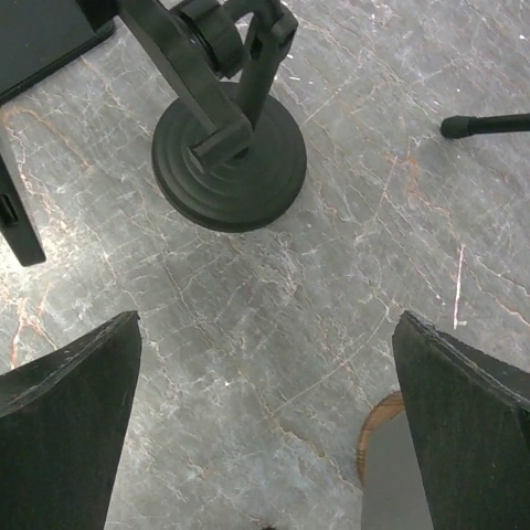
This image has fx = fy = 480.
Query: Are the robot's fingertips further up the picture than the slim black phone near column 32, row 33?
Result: no
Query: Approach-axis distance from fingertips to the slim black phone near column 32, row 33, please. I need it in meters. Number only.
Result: 0.256
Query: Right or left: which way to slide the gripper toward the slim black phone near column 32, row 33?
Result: left
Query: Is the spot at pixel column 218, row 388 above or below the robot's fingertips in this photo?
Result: below
